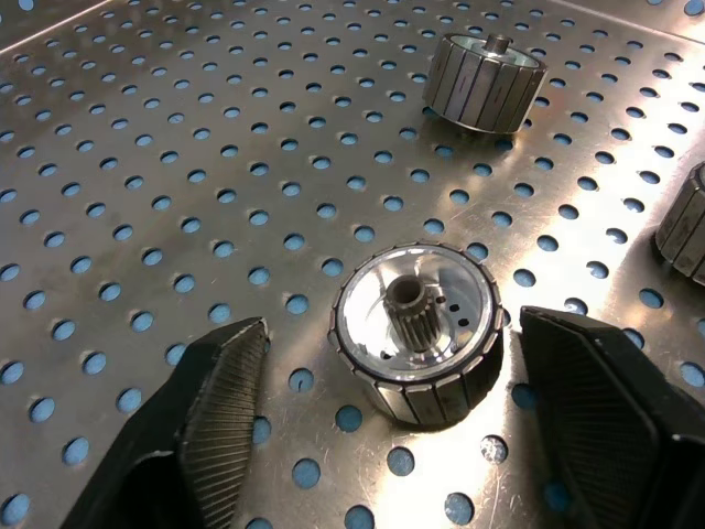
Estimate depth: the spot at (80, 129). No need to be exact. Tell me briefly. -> Looking through the camera, the spot at (80, 129) is about 17cm away.
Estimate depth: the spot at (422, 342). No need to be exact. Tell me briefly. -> Looking through the camera, the spot at (422, 342) is about 9cm away.
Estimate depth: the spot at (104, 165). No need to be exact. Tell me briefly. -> Looking through the camera, the spot at (104, 165) is about 16cm away.
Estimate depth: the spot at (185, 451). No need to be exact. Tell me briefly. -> Looking through the camera, the spot at (185, 451) is about 6cm away.
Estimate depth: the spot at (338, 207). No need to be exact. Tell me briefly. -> Looking through the camera, the spot at (338, 207) is about 14cm away.
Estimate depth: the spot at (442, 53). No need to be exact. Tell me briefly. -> Looking through the camera, the spot at (442, 53) is about 15cm away.
